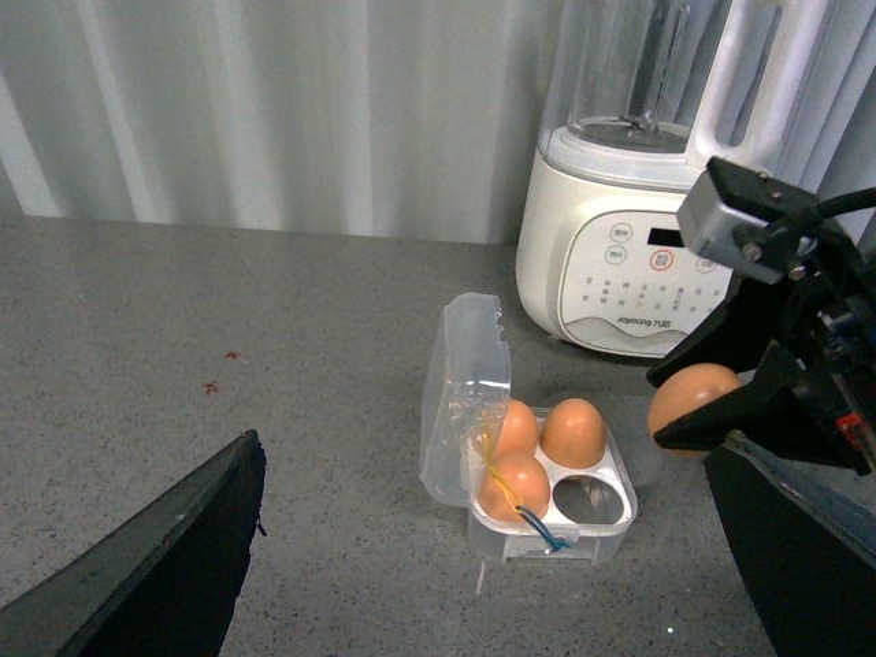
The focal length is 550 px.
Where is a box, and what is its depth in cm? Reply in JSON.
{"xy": [609, 508], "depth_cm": 32.1}
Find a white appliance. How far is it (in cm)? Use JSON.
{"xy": [630, 260], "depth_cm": 43.8}
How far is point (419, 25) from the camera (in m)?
0.593
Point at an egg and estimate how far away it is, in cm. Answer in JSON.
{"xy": [693, 398], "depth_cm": 25.8}
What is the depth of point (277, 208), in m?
0.700
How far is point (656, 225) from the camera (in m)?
0.421
